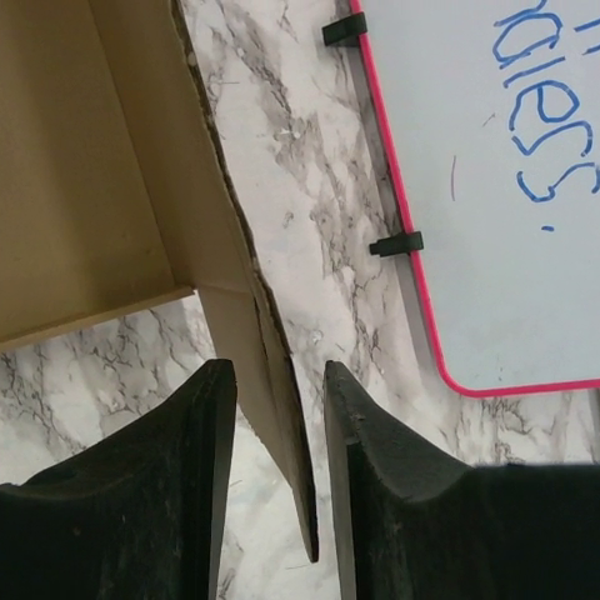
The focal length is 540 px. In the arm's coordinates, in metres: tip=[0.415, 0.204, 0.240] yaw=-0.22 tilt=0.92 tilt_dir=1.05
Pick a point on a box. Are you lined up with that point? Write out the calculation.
Box: at (0, 206)
Spot straight below the gripper: (167, 331)
Gap right in the picture ≈ -0.097 m
Gap up in the picture ≈ 0.076 m
Picture right, in the arm's axes = (cos(yaw), sin(yaw)) = (cos(-0.22), sin(-0.22)) = (0.976, -0.218)
Picture up, in the arm's axes = (-sin(yaw), cos(yaw)) = (0.218, 0.976)
Move = gap right × picture right + gap up × picture up = -0.097 × (0.976, -0.218) + 0.076 × (0.218, 0.976) = (-0.078, 0.095) m
Goal = tip + move = (0.415, 0.204) + (-0.078, 0.095) = (0.337, 0.299) m
Distance to move = √((-0.078)² + 0.095²) = 0.123 m
Lined up (within 0.02 m)? 0.123 ≥ 0.02, so no
